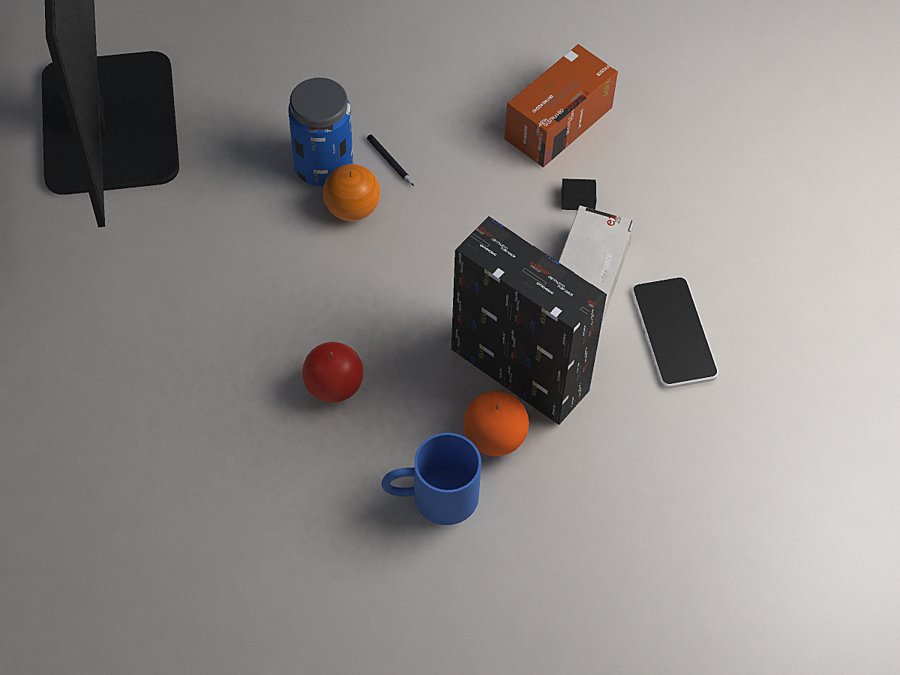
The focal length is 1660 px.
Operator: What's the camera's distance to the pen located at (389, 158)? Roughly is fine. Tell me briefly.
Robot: 2.1 meters, roughly.
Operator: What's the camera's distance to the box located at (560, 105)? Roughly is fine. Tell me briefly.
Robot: It's 2.1 meters away.
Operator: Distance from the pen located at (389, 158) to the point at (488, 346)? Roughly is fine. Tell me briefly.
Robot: My estimate is 0.3 meters.
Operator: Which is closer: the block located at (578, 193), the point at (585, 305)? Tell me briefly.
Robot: It looks like the point at (585, 305) is nearer.
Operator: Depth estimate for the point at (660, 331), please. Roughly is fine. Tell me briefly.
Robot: Around 2.0 meters.
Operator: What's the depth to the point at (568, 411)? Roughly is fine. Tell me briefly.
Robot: Approximately 1.9 meters.
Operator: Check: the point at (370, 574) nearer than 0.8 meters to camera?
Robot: No
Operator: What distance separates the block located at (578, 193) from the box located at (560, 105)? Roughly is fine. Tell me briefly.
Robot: About 0.1 meters.
